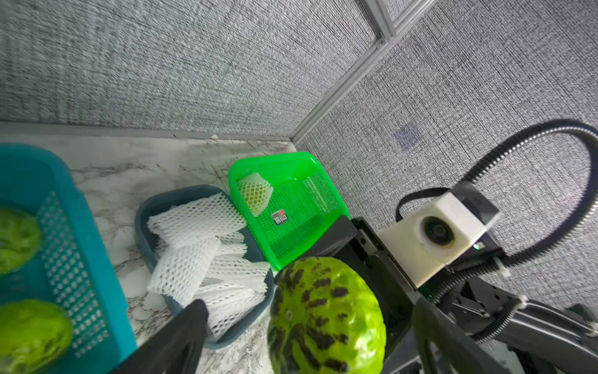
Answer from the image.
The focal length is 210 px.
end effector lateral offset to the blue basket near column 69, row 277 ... Left 26.1 centimeters.
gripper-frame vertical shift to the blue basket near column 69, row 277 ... Down 9.6 centimeters.
